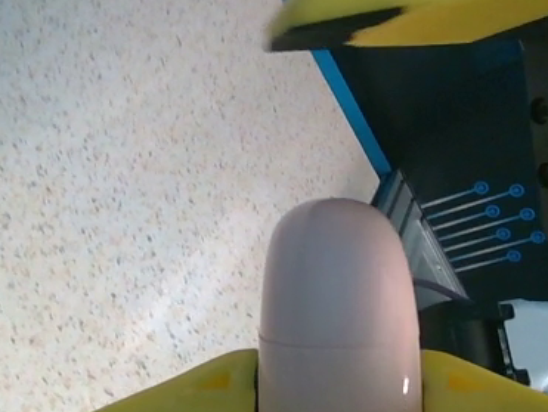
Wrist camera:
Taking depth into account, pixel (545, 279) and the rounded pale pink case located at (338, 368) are 76 cm apart.
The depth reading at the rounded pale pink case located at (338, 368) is 6 cm.
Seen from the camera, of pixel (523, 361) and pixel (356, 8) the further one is pixel (523, 361).
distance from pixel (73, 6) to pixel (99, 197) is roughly 13 cm
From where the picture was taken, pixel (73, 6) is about 38 cm away.
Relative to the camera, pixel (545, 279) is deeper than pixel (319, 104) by 12 cm.
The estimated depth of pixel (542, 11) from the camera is 10 cm.
